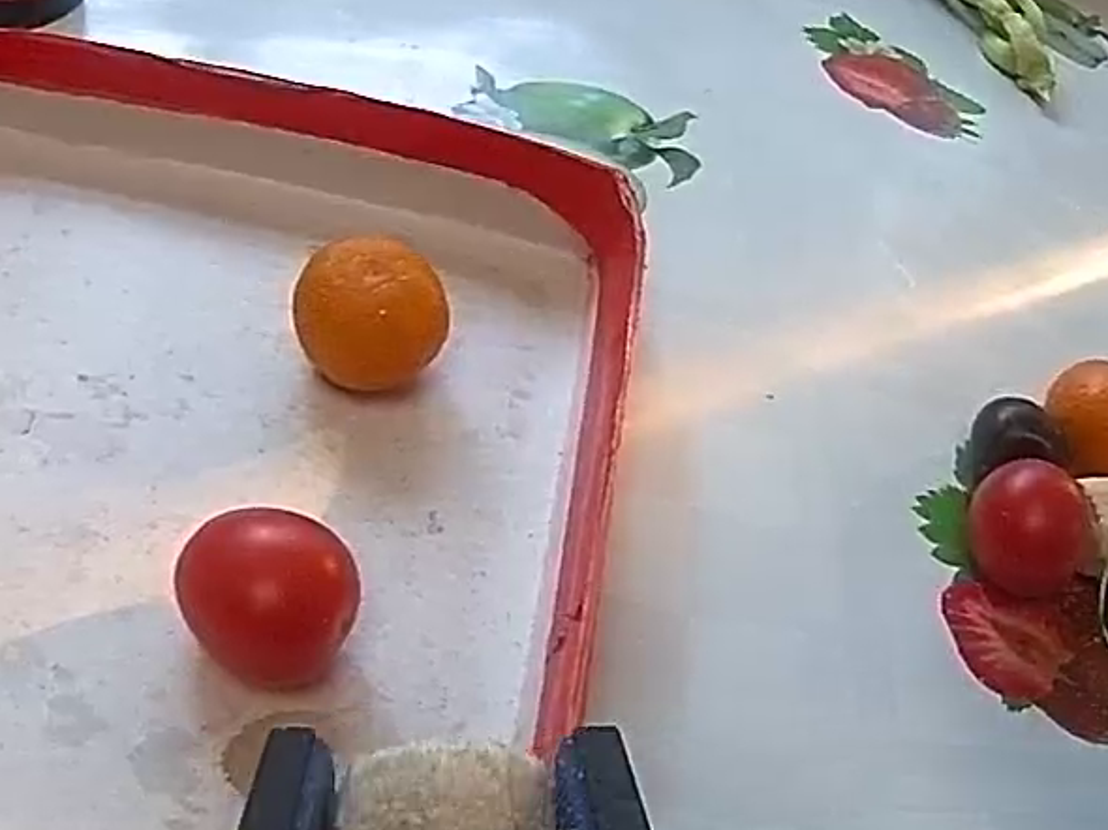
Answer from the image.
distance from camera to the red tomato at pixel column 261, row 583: 7.8 inches
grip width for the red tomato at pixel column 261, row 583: 1.3 inches
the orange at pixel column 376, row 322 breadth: 1.3 inches
